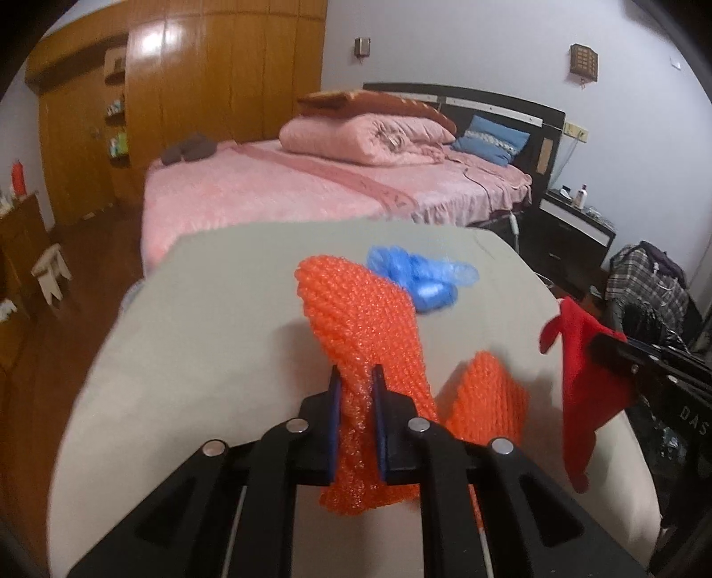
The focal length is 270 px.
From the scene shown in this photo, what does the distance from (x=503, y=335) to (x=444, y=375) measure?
93 millimetres

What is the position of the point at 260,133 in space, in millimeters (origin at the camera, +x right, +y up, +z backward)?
(-1096, 1950, -2554)

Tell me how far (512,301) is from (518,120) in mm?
1806

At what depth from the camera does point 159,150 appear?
1.897 m

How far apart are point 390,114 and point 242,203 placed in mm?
742

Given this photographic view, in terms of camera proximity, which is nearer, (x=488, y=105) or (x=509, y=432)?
(x=509, y=432)

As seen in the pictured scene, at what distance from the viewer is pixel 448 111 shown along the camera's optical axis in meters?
1.635

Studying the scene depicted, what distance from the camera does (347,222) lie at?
0.420m

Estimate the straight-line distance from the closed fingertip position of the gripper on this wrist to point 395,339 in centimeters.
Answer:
3.4

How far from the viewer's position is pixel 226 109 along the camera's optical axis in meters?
2.114

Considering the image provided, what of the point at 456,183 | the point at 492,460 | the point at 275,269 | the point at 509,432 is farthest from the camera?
the point at 456,183

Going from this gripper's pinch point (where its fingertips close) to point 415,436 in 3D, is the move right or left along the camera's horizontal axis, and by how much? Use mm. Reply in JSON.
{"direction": "right", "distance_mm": 18}

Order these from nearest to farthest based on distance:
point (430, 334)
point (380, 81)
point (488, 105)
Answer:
1. point (430, 334)
2. point (488, 105)
3. point (380, 81)

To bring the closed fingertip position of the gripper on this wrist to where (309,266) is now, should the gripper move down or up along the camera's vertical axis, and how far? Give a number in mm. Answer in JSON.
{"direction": "up", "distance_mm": 57}

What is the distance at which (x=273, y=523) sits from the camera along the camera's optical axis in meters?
0.041

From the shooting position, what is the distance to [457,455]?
0.062 meters

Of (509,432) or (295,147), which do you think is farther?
(295,147)

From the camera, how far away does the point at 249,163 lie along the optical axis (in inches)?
40.53

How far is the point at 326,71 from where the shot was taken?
7.858 feet

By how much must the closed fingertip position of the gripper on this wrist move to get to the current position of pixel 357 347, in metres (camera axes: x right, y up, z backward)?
(0.001, 0.013, -0.005)

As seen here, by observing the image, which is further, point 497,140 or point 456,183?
point 497,140

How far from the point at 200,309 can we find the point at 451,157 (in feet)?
5.342

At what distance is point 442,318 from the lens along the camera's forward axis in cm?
26.7

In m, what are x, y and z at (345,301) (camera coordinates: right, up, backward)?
(-0.006, 0.001, -0.155)

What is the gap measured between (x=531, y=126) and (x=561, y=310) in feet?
6.174

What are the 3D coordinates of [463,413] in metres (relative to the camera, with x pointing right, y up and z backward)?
(0.072, -0.075, -0.164)

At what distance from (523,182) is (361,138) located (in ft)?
3.526
